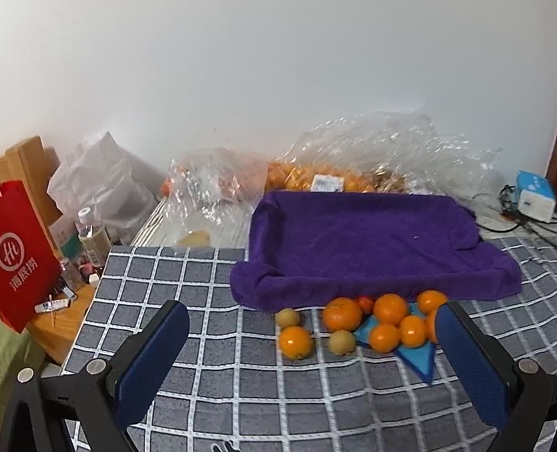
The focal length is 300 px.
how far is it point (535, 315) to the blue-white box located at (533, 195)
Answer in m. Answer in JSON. {"estimate_m": 0.312}
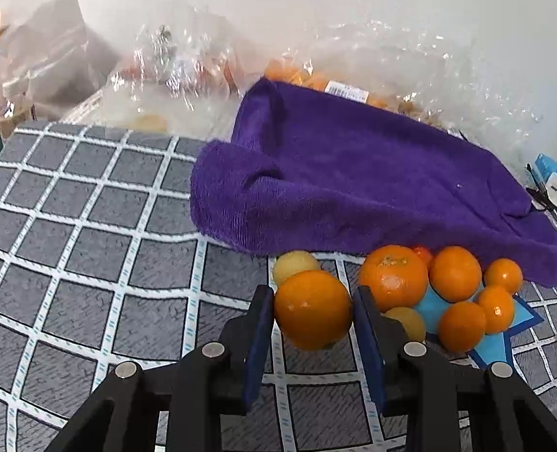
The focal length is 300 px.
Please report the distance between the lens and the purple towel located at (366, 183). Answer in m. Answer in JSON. {"estimate_m": 0.246}
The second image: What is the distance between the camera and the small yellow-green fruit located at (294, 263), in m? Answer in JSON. {"estimate_m": 0.152}
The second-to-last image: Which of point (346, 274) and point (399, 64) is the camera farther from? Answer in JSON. {"estimate": "point (399, 64)"}
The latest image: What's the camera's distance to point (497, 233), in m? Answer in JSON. {"estimate_m": 0.180}
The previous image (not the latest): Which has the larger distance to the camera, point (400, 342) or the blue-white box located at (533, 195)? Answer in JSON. {"estimate": "blue-white box located at (533, 195)"}
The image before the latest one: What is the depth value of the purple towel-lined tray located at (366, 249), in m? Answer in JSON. {"estimate_m": 0.408}
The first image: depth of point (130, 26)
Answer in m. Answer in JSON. {"estimate_m": 0.478}
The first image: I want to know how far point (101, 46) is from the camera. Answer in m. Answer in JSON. {"estimate_m": 0.502}
